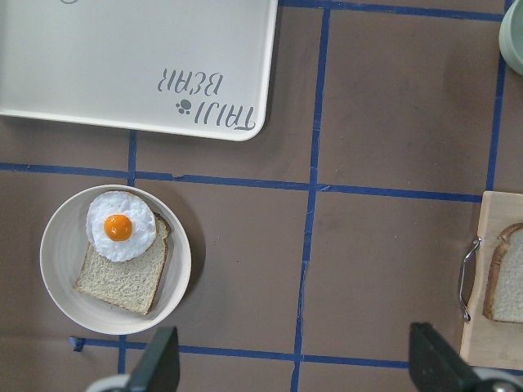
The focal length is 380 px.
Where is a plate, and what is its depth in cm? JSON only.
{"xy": [64, 240], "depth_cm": 50.9}
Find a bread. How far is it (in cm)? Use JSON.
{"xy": [503, 296], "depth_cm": 49.0}
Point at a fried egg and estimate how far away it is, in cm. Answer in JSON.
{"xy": [120, 226], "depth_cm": 48.0}
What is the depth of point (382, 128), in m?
0.50
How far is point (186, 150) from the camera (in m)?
0.51
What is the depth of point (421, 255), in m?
0.51
